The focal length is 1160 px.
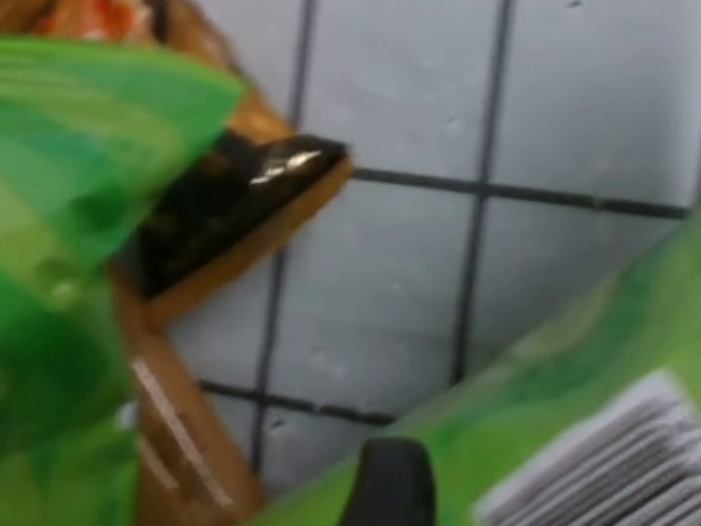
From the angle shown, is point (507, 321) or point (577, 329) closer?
point (577, 329)

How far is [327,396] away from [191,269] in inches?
1.49

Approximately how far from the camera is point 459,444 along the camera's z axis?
0.147 metres

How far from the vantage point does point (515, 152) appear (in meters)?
0.218

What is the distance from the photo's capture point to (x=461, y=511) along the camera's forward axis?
14.0 centimetres

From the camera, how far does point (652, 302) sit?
14.5 cm

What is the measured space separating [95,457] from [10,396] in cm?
3.6

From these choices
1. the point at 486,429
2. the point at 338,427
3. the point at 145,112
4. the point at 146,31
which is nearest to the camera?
the point at 486,429

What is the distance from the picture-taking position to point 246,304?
9.42 inches

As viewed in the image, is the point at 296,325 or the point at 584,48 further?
the point at 296,325

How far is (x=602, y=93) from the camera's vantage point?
0.212m

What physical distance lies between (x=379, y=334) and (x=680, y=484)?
10.7cm

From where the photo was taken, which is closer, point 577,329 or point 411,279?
point 577,329

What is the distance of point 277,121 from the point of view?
0.228m

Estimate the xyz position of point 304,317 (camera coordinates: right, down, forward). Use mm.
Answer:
(-9, 11, 235)

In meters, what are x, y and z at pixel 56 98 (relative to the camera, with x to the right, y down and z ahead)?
(-0.044, -0.025, 0.173)

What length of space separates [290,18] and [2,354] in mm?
96

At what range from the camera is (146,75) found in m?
0.176

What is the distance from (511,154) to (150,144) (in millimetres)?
78

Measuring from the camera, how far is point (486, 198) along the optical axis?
0.220 meters

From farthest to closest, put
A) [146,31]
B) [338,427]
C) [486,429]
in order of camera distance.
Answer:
1. [338,427]
2. [146,31]
3. [486,429]

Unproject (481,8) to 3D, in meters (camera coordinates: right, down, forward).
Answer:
(0.025, -0.048, 0.217)

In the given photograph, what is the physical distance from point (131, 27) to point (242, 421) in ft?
0.279
